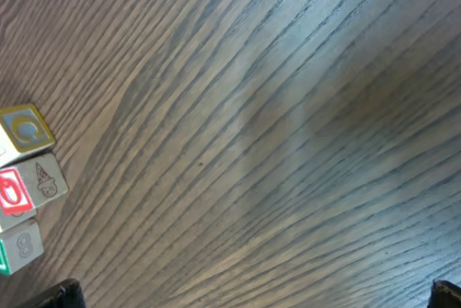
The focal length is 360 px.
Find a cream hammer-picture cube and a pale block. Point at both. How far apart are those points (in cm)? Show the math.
Cream hammer-picture cube: at (27, 183), depth: about 22.3 cm
Pale block: at (8, 249), depth: about 25.1 cm
Gap across the image: about 5.8 cm
Depth gap = 25.1 - 22.3 = 2.8 cm
Total distance = sqrt(gap across the image^2 + depth gap^2) = sqrt(5.8^2 + 2.8^2) = 6.4 cm
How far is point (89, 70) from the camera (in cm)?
21.4
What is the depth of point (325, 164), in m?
0.191
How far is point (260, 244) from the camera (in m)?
0.221
